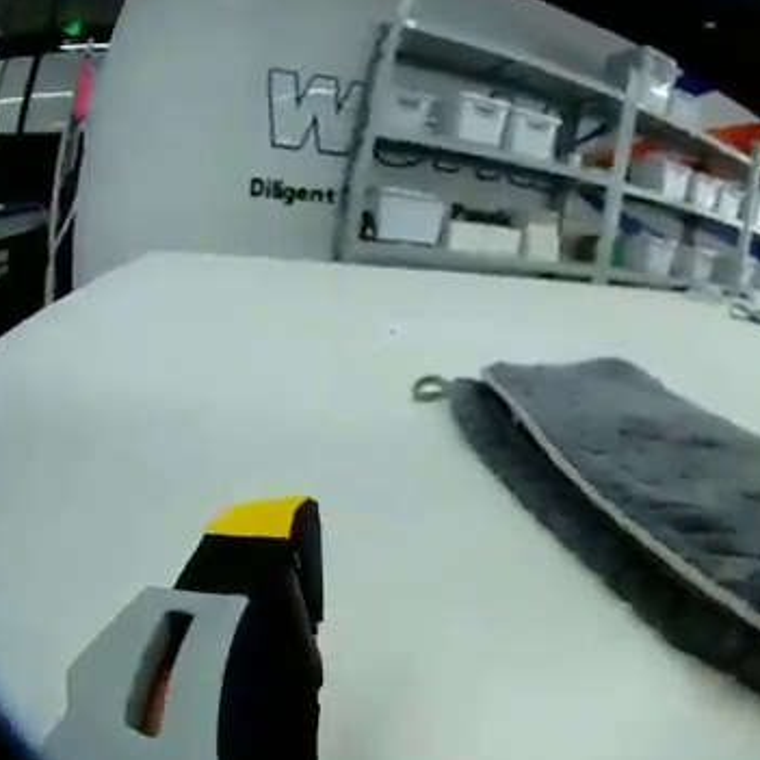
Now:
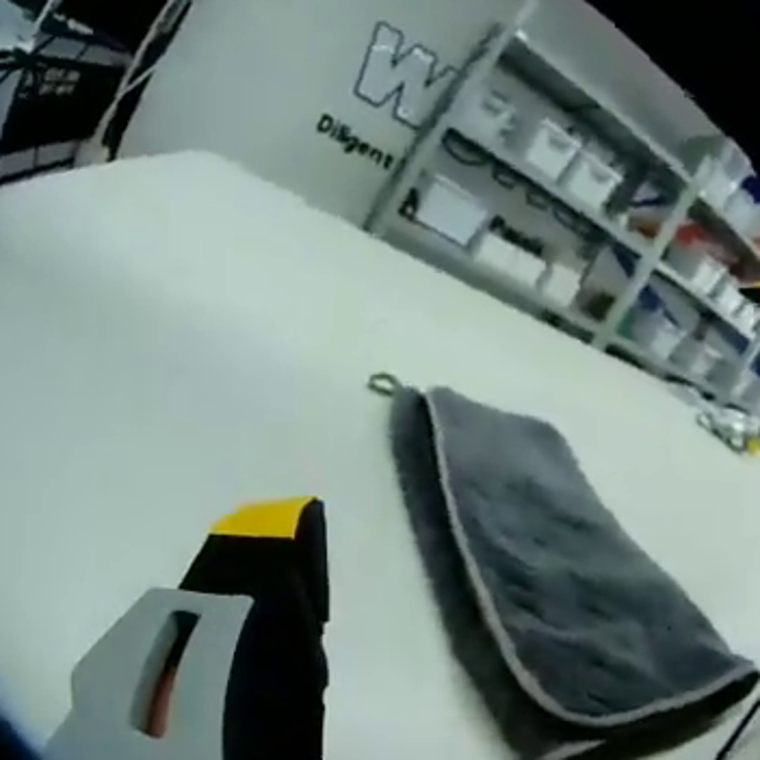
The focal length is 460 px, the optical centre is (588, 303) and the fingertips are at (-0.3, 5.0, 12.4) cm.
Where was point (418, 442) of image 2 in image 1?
[502, 431]
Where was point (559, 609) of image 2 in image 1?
[756, 537]
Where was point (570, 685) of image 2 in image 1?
out of view
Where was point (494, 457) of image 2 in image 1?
[585, 410]
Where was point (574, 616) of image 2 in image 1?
out of view
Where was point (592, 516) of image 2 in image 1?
[711, 429]
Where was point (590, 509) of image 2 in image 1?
[704, 423]
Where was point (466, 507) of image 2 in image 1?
[595, 474]
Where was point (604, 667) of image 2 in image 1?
out of view
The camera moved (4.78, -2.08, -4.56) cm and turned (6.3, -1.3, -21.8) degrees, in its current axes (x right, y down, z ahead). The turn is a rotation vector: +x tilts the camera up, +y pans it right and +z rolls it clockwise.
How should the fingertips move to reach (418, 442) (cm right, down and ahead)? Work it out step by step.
Same point in image 1: (502, 431)
Lens distortion: too large to triangulate
Estimated depth ≈ 33.1 cm
Right of the camera ≈ -13.3 cm
Down from the camera ≈ 10.9 cm
Offset = (right, down, depth) − fingertips = (-13.3, 10.9, 33.1) − (-0.3, 5.0, 12.4) = (-13.0, 5.9, 20.7) cm
Between the fingers? no
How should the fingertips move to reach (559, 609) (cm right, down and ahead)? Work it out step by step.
Same point in image 1: (756, 537)
Lens distortion: too large to triangulate
Estimated depth ≈ 21.1 cm
Right of the camera ≈ -1.6 cm
Down from the camera ≈ 16.7 cm
Offset = (right, down, depth) − fingertips = (-1.6, 16.7, 21.1) − (-0.3, 5.0, 12.4) = (-1.3, 11.7, 8.7) cm
Between the fingers? no
